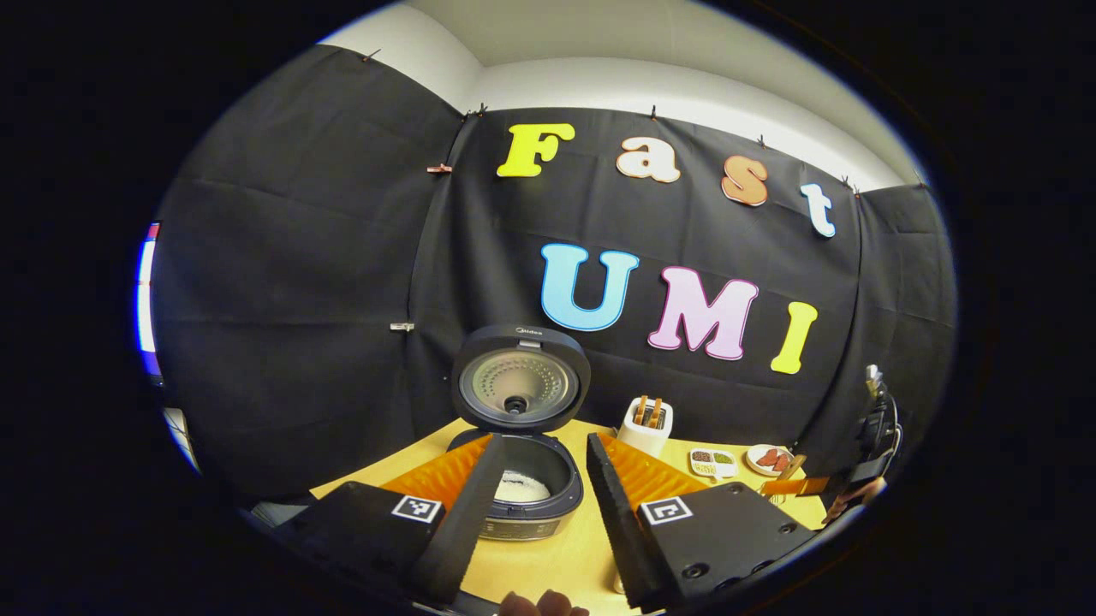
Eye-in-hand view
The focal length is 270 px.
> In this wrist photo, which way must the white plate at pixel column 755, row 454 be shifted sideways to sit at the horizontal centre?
Left.
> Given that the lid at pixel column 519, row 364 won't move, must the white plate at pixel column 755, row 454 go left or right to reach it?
Left.
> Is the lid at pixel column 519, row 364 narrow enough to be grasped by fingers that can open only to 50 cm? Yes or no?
Yes.
